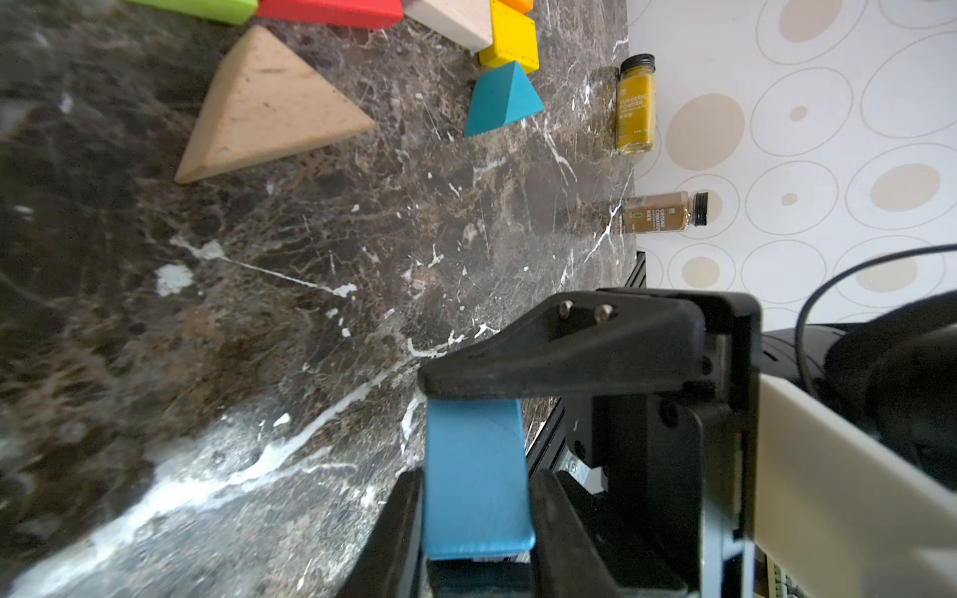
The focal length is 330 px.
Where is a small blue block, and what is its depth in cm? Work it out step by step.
Position in the image: (476, 516)
Edge pixels: (424, 480), (527, 479)
Apparent span = √((527 − 424)² + (480 − 479)²) = 103 px
True span ≈ 2.7 cm
Distance = focal length × true span / apparent span = 330 × 2.7 / 103 = 8.7 cm
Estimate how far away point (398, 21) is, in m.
0.160
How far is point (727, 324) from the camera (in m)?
0.103
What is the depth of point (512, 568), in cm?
8.6
